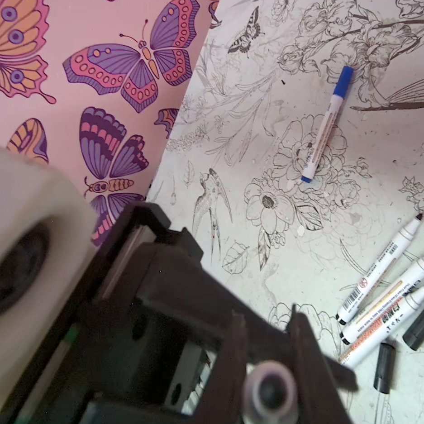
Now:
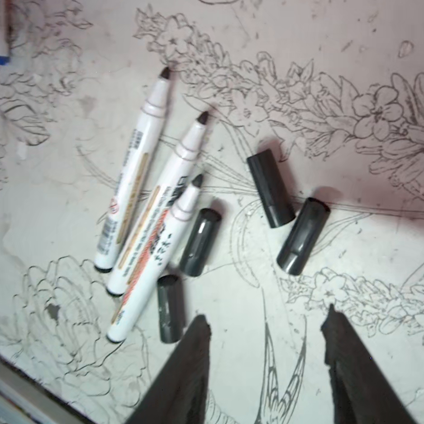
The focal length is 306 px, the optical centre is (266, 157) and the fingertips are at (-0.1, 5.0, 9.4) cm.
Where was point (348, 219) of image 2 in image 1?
out of view
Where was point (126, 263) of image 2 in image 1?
[362, 322]
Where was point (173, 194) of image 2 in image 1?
[409, 289]
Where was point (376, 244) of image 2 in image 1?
out of view
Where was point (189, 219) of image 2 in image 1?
[416, 309]
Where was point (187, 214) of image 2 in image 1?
[416, 305]
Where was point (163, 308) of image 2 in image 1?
[379, 365]
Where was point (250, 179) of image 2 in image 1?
out of view
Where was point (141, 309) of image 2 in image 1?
[361, 359]
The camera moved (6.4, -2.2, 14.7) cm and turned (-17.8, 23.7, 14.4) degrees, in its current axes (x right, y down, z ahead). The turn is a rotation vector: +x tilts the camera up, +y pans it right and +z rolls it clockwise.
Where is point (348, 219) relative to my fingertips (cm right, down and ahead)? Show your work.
Same point in image 1: out of view, so can't triangulate
Estimated depth ≈ 14.5 cm
Right of the camera ≈ 3.9 cm
Down from the camera ≈ 2.7 cm
From the fingertips = (right, down, depth) − fingertips = (3.9, 2.7, 14.5) − (-0.1, 5.0, 9.4) = (4.0, -2.3, 5.1) cm
If I closed now, would that point be between the fingertips? no
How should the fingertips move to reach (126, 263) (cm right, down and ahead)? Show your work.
Same point in image 1: (362, 322)
Lens distortion: small
Without the rotation = (362, 322) rotated by (17.8, -23.7, -14.4) degrees = (251, 199)
Disparity in x = 251 − 126 = 125 px
Pixels from centre = 251 − 266 = -15 px
Depth = (focal length × move right − pixels from centre × move ahead) ÷ disparity = (306 × 6.4 − (-15) × 14.7) ÷ 125 = (1958.4 − (-220.5)) ÷ 125 = 2178.9 ÷ 125 = 17.4 cm
Right of the camera ≈ -8.0 cm
Down from the camera ≈ 5.6 cm
From the fingertips = (right, down, depth) − fingertips = (-8.0, 5.6, 17.4) − (-0.1, 5.0, 9.4) = (-7.9, 0.6, 8.0) cm
If I closed now, would that point be between the fingertips? no
